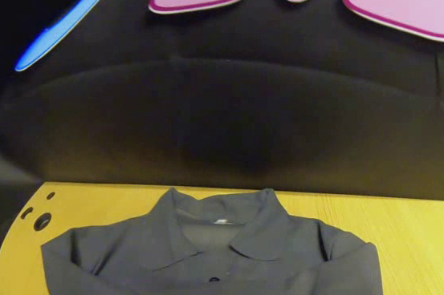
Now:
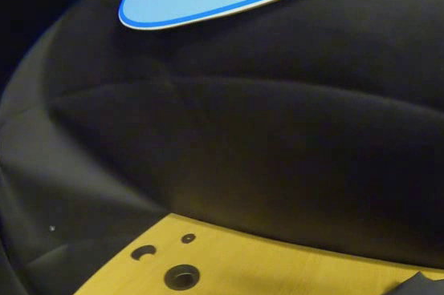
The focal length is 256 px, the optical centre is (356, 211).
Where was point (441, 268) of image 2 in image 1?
[196, 184]
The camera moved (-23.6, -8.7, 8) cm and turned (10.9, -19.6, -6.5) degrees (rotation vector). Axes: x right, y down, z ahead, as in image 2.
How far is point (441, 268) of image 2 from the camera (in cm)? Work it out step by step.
Same point in image 1: (196, 184)
Lens distortion: too large to triangulate
Depth ≈ 33.6 cm
